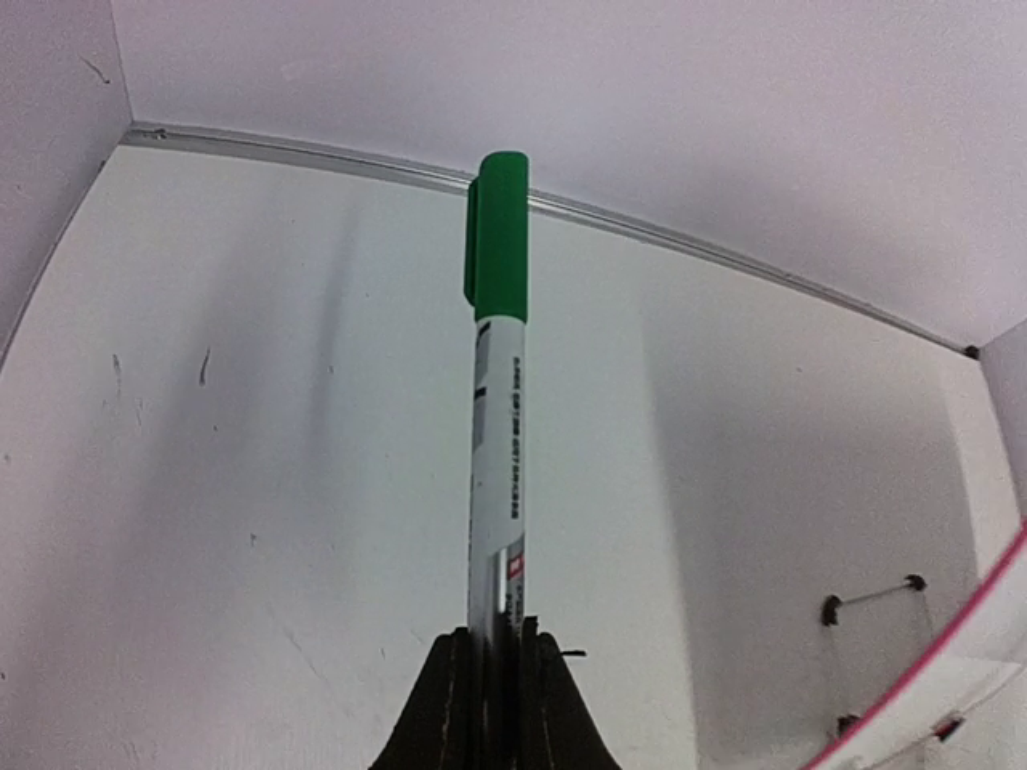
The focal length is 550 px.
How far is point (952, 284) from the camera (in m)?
0.530
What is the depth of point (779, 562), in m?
0.365
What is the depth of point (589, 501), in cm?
34.6
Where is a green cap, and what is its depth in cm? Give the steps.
Location: (498, 196)
Edges: (467, 237), (527, 237)
Apparent size = 527 − 467 = 60 px
Physical size ≈ 1.2 cm
Distance = focal length × physical size / apparent size = 550 × 1.2 / 60 = 11.0 cm
